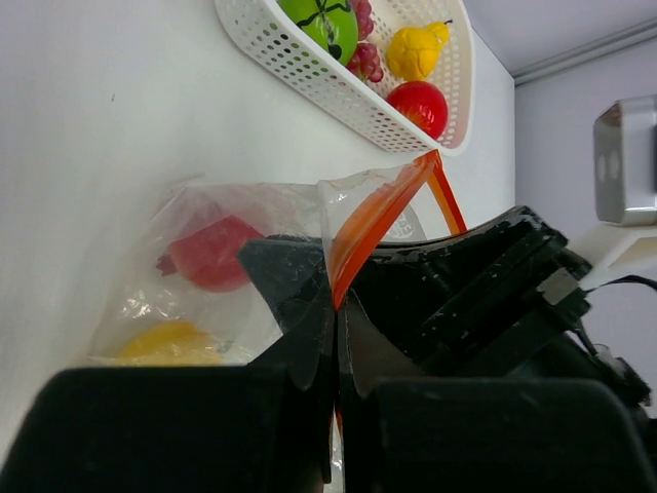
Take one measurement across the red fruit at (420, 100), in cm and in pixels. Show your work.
Actual size: about 7.3 cm
Edges: (400, 85), (447, 122)
Apparent size = sqrt((447 - 400)^2 + (122 - 85)^2) = 60 px
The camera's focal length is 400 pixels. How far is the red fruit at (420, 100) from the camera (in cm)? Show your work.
Distance = focal length * actual size / apparent size = 400 * 7.3 / 60 = 48.7 cm
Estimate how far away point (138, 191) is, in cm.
29.9
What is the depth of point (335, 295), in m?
0.126
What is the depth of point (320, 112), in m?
0.442
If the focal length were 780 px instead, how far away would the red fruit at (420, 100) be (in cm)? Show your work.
Distance = focal length * actual size / apparent size = 780 * 7.3 / 60 = 94.9 cm
